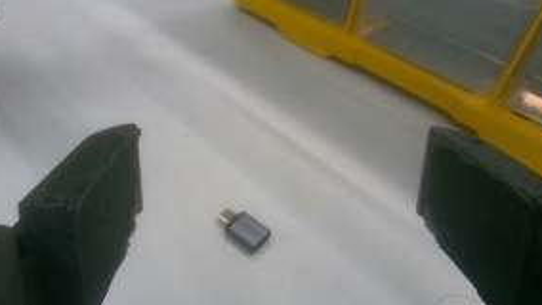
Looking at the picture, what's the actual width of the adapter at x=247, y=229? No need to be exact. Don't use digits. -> Fifteen millimetres
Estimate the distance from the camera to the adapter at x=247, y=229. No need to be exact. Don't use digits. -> Two hundred five millimetres
